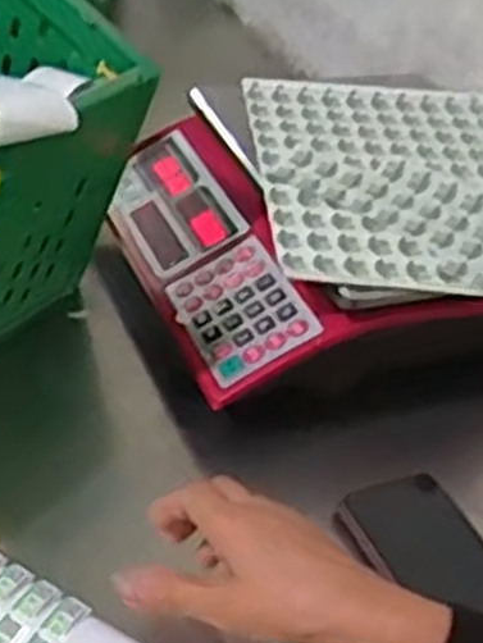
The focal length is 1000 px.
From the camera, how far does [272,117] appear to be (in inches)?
32.88

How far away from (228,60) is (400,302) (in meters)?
0.710

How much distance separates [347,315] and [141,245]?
7.87 inches

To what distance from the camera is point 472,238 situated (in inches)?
28.62

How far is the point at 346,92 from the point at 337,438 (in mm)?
327

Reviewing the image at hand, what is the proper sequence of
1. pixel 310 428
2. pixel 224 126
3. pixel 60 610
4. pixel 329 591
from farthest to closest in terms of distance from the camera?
pixel 224 126
pixel 310 428
pixel 60 610
pixel 329 591

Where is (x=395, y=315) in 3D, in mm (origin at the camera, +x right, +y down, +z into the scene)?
(99, -2, 675)

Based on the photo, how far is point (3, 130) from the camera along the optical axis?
0.536 m

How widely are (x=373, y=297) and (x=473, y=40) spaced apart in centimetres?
35.0

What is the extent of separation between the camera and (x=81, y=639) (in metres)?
0.513

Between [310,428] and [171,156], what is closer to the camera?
[310,428]

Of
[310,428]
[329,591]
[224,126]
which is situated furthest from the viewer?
[224,126]

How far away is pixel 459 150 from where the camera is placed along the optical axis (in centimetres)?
83.6

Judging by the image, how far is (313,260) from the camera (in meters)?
0.684

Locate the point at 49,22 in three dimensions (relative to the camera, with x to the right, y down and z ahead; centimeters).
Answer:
(-13.1, -19.9, 70.6)

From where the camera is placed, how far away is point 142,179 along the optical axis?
850 mm

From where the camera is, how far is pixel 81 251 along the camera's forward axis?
2.540 feet

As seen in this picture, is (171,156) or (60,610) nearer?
(60,610)

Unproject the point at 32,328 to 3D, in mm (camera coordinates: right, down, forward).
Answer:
(-162, 5, 778)

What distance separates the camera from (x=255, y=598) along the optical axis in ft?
1.486

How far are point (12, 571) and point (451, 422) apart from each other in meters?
0.355

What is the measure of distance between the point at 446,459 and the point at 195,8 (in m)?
0.831
